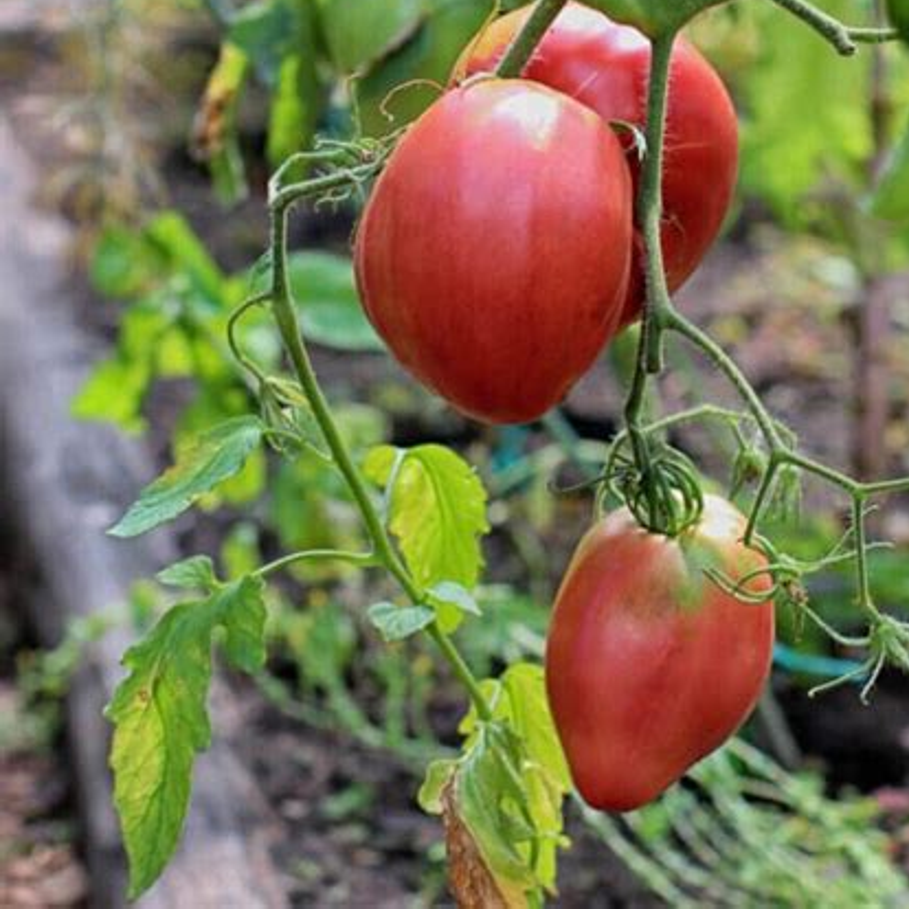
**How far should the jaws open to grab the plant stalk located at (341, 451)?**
0.4 cm

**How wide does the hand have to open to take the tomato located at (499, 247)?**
7.6 cm

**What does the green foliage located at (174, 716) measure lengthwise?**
8.5 cm

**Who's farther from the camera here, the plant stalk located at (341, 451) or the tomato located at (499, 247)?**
The plant stalk

